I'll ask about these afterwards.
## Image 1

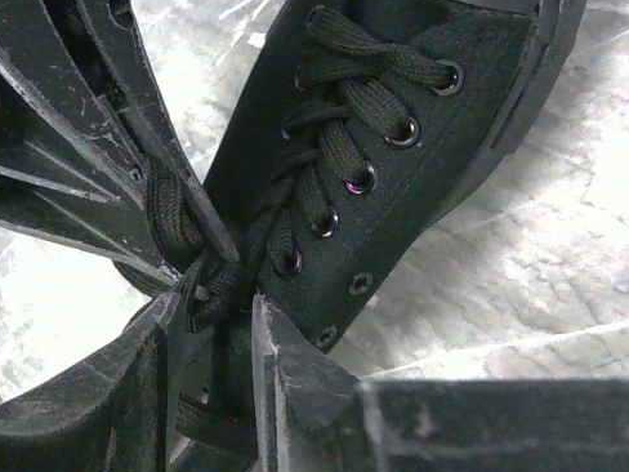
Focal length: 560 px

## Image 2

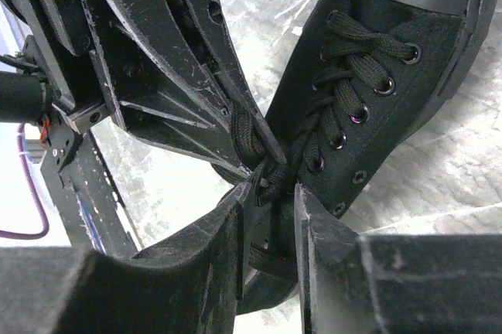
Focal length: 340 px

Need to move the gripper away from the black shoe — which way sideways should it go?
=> Left.
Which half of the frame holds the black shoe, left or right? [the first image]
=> Right.
